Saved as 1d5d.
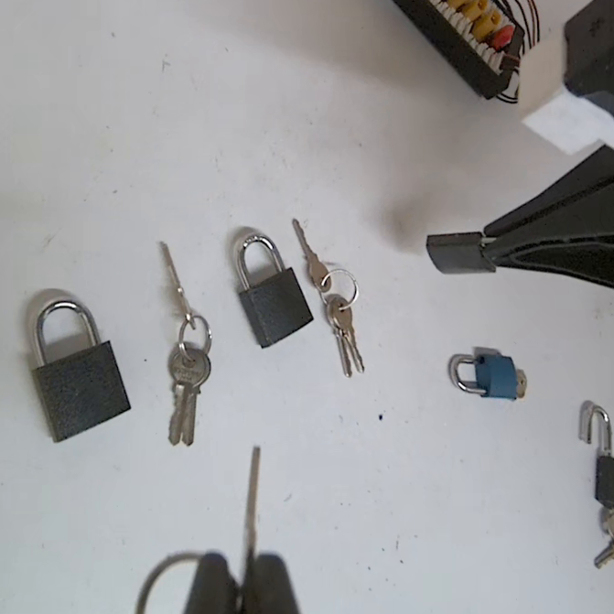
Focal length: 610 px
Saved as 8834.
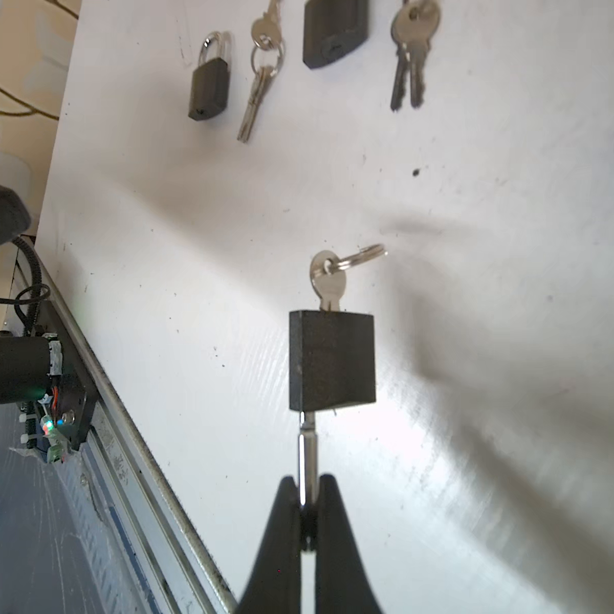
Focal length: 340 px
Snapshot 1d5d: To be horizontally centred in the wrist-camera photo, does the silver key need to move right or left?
Right.

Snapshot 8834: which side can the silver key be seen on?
Right.

